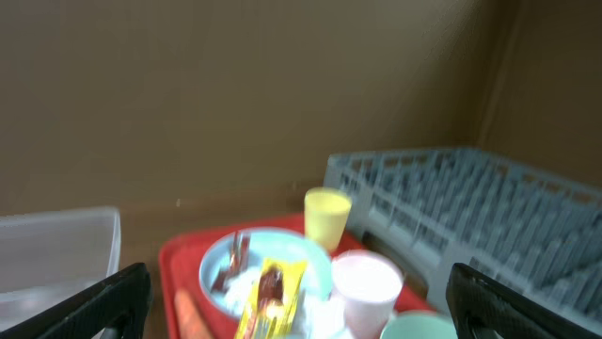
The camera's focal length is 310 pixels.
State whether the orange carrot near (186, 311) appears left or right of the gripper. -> Left
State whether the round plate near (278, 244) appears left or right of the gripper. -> Left
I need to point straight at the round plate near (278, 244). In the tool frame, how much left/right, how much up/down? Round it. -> 4 cm to the left / 25 cm down
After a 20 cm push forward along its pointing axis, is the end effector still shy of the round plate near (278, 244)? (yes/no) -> Yes
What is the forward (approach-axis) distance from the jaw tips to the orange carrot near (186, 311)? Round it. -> 17 cm
